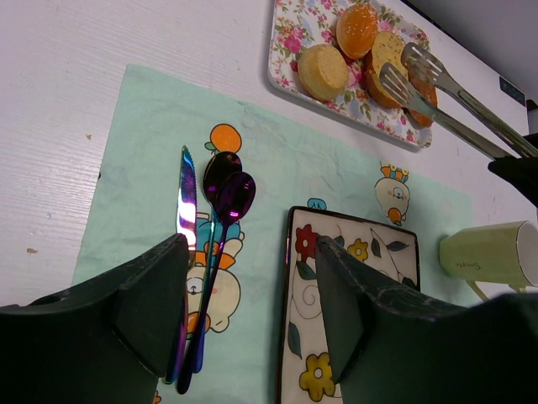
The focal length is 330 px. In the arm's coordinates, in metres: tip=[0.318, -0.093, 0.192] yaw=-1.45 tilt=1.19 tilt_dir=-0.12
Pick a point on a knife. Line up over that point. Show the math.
Knife: pixel (186, 218)
Going straight down, the gripper lands at: (156, 263)
Offset right in the image ≈ 0.024 m
Offset up in the image ≈ 0.042 m
Image right, in the arm's axes = (cos(yaw), sin(yaw)) = (cos(-1.45), sin(-1.45)) = (0.121, -0.993)
Image up, in the arm's axes = (-sin(yaw), cos(yaw)) = (0.993, 0.121)
Move = offset right × image right + offset up × image up = 0.024 × (0.121, -0.993) + 0.042 × (0.993, 0.121) = (0.045, -0.019) m
Target = tip + move = (0.318, -0.093) + (0.045, -0.019) = (0.363, -0.112) m
Distance to move = √(0.045² + (-0.019)²) = 0.049 m
Lined up to begin with (within 0.02 m)? 0.049 ≥ 0.02, so no
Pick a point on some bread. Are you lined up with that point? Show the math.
Bread: pixel (324, 76)
Going straight down, the gripper lands at: (156, 263)
Offset right in the image ≈ 0.160 m
Offset up in the image ≈ 0.216 m
Image right, in the arm's axes = (cos(yaw), sin(yaw)) = (cos(-1.45), sin(-1.45)) = (0.121, -0.993)
Image up, in the arm's axes = (-sin(yaw), cos(yaw)) = (0.993, 0.121)
Move = offset right × image right + offset up × image up = 0.160 × (0.121, -0.993) + 0.216 × (0.993, 0.121) = (0.234, -0.133) m
Target = tip + move = (0.318, -0.093) + (0.234, -0.133) = (0.552, -0.226) m
Distance to move = √(0.234² + (-0.133)²) = 0.269 m
Lined up (within 0.02 m)? 0.269 ≥ 0.02, so no
